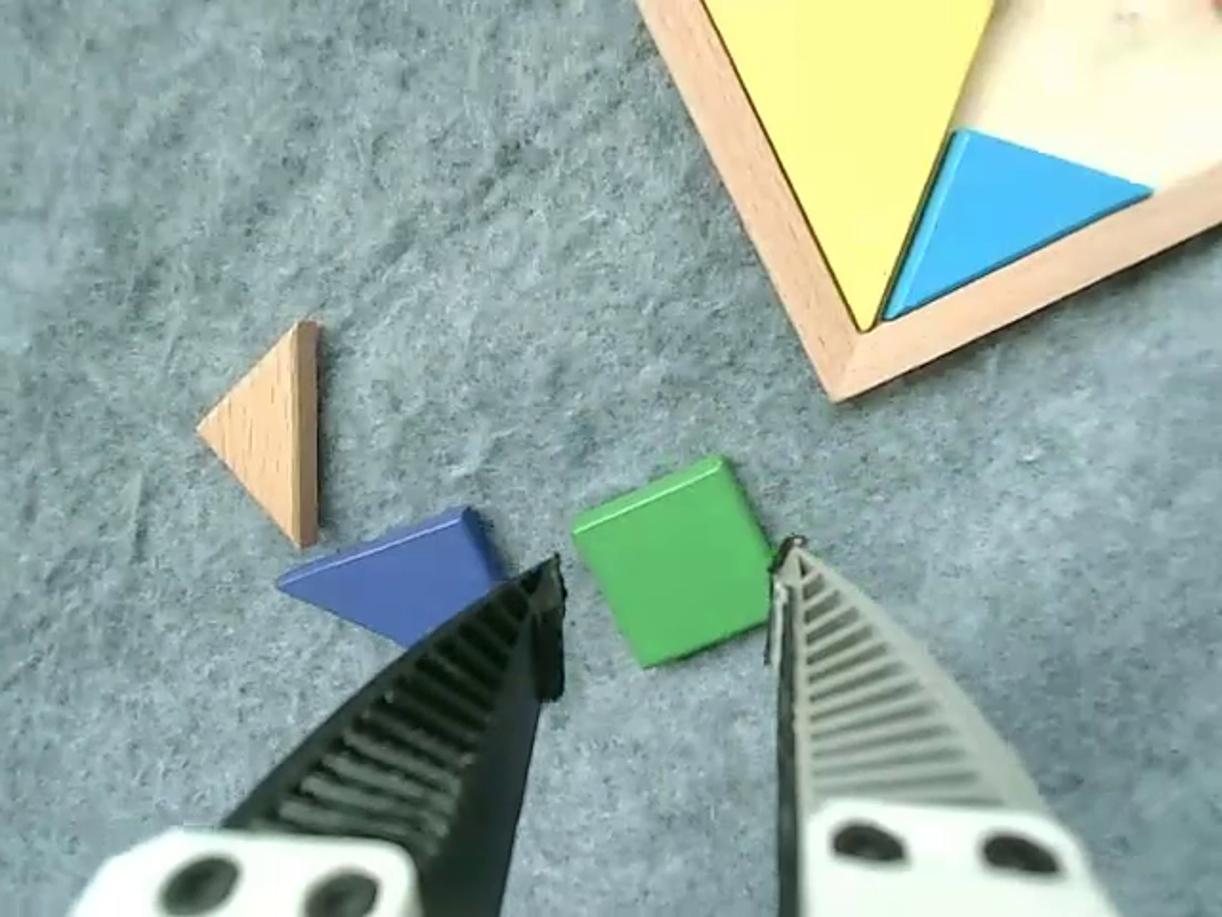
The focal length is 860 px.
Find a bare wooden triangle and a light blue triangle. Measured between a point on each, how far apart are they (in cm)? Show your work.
Bare wooden triangle: at (270, 430), depth: about 17.8 cm
Light blue triangle: at (1003, 201), depth: about 15.0 cm
Gap in the image plane: about 14.3 cm
Depth gap = 17.8 - 15.0 = 2.8 cm
Distance = sqrt(gap in the image plane^2 + depth gap^2) = sqrt(14.3^2 + 2.8^2) = 14.6 cm
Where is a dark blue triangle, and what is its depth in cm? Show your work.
Location: (392, 575)
Edges: (332, 613), (497, 552)
Size in the image = sqrt((497 - 332)^2 + (613 - 552)^2) = 176 px
True size: about 3.9 cm
Distance = focal length * true size / size in the image = 860 * 3.9 / 176 = 19.1 cm
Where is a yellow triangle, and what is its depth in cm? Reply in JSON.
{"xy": [860, 98], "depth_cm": 14.7}
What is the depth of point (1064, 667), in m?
0.177
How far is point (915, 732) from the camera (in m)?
0.088
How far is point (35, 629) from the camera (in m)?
0.208
